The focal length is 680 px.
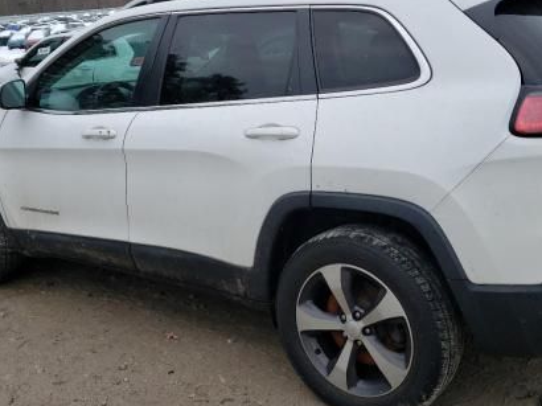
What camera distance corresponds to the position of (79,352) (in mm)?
3548

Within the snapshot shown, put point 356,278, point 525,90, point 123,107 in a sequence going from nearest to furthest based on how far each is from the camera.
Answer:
point 525,90 < point 356,278 < point 123,107

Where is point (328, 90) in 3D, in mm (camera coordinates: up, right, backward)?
(451, 231, -2683)

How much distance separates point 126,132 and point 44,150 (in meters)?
0.67

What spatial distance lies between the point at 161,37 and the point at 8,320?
1.90m

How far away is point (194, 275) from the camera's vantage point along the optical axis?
3.21m

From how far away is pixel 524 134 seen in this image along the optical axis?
2.21 meters

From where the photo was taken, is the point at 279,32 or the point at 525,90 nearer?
the point at 525,90

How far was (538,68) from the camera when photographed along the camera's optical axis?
2.29 m

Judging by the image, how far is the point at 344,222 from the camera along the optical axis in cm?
278

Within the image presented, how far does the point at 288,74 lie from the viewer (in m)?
2.82

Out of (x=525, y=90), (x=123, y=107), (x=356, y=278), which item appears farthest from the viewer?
(x=123, y=107)

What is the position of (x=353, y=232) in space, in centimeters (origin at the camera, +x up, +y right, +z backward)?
(-11, 32, -263)

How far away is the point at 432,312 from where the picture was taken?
246cm

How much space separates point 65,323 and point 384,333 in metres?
2.00

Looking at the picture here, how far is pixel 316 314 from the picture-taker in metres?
2.82

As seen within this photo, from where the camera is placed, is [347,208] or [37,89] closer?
[347,208]

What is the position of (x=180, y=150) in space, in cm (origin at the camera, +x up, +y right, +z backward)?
(24, -41, -306)

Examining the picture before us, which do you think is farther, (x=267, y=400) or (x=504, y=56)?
(x=267, y=400)

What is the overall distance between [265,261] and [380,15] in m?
1.13

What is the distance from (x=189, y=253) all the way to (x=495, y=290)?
1.43m

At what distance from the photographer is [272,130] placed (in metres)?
2.75

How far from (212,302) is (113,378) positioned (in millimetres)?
892
